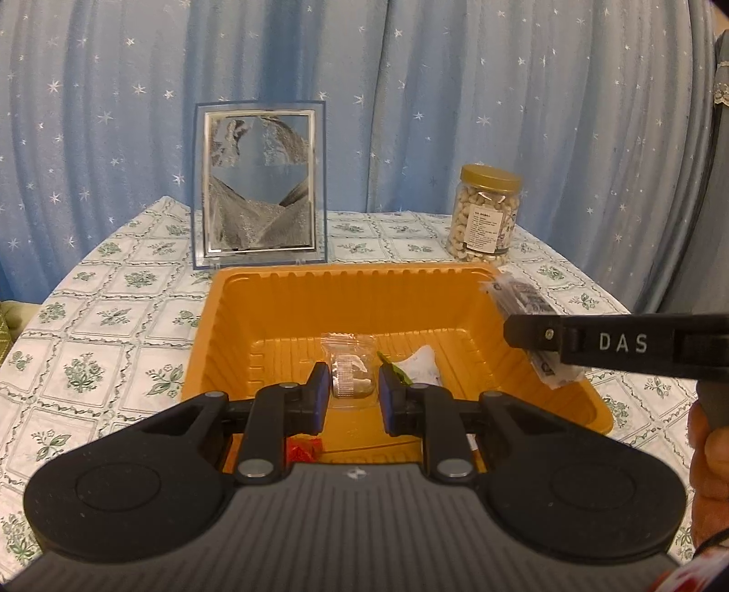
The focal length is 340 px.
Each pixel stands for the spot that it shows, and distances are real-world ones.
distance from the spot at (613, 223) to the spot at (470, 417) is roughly 48.5 inches
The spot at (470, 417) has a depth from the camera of 3.5 inches.
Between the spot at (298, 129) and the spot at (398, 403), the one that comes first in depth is the spot at (398, 403).
